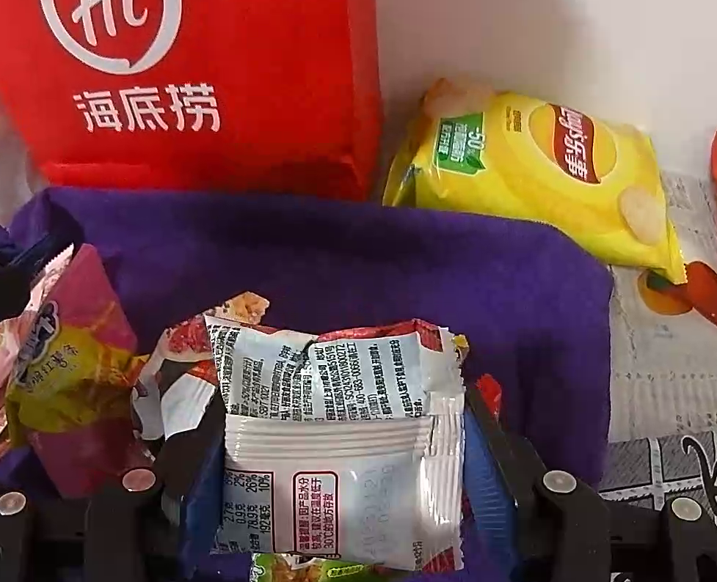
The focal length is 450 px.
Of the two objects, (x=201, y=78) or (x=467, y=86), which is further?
(x=467, y=86)

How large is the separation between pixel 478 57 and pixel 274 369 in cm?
25.6

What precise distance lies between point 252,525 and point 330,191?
0.579 ft

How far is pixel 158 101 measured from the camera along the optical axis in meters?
0.195

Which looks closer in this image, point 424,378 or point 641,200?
point 424,378

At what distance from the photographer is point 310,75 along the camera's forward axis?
0.173m

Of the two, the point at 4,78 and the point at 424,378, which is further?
the point at 4,78

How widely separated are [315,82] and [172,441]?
0.151 m

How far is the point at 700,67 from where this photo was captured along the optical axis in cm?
22.2

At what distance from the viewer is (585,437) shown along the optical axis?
0.155 metres

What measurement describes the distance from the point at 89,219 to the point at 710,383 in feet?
1.275

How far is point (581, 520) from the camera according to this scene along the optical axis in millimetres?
63

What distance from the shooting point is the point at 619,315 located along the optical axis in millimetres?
224

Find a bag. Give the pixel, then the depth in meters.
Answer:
(194,0), 0.147 meters

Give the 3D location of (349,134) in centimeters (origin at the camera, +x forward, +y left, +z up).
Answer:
(20.0, 0.4, 7.2)

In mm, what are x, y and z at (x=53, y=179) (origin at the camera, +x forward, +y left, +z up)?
(254, 210, 76)

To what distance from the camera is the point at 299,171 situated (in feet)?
0.721

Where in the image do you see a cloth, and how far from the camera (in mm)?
[415, 249], 228 mm

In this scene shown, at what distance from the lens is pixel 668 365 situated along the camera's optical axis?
204 millimetres
